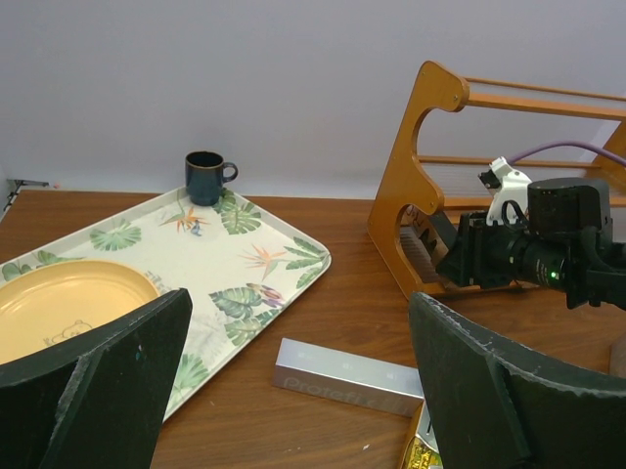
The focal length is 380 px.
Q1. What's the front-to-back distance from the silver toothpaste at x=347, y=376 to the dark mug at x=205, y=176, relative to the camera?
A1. 0.210 metres

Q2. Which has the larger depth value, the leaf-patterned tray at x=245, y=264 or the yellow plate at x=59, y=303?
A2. the leaf-patterned tray

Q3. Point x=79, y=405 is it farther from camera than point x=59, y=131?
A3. nope

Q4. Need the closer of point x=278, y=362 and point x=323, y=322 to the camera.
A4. point x=278, y=362

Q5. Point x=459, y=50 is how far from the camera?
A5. 0.671 metres

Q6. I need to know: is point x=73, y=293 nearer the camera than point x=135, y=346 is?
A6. nope

